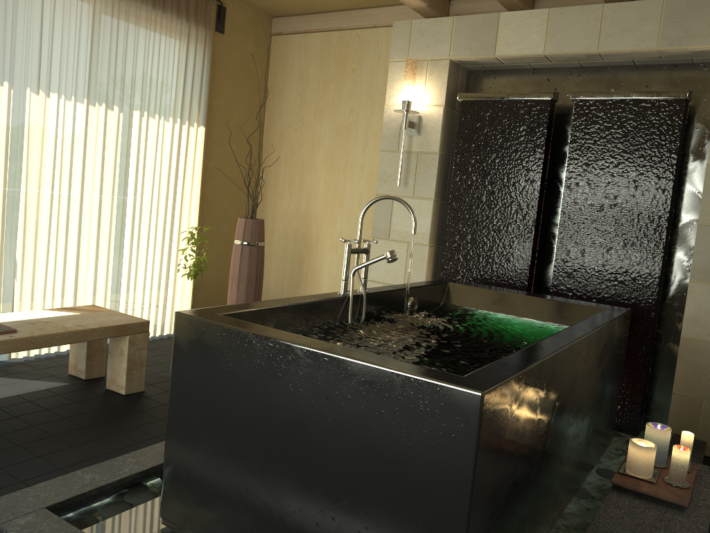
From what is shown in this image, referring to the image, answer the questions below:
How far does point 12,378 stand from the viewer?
3423 mm

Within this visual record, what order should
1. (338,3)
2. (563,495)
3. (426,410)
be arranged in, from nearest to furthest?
1. (426,410)
2. (563,495)
3. (338,3)

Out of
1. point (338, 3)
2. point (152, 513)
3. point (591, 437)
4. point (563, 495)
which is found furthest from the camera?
point (338, 3)

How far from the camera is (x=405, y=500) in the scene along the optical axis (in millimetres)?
1559

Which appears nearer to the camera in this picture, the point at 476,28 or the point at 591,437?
the point at 591,437

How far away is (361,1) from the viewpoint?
15.1ft

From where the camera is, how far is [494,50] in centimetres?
387

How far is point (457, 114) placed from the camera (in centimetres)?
425

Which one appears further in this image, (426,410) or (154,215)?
(154,215)

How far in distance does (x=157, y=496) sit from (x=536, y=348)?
4.82ft

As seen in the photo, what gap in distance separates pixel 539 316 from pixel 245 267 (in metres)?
2.03

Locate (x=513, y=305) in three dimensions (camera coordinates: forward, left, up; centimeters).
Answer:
(337, -87, -26)

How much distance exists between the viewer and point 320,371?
1.70 metres

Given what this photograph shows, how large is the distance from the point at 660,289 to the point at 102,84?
11.9 feet

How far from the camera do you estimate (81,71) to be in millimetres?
3834

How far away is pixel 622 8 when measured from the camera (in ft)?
11.4

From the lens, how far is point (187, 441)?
1989mm

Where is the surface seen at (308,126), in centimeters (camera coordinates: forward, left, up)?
(508, 38, 108)

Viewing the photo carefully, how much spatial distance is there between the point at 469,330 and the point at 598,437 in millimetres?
796

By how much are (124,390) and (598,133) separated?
303cm

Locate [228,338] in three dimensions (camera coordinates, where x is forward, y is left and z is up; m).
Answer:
(1.88, 0.39, -0.25)

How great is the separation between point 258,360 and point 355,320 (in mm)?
964

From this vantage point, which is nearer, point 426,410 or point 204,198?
point 426,410
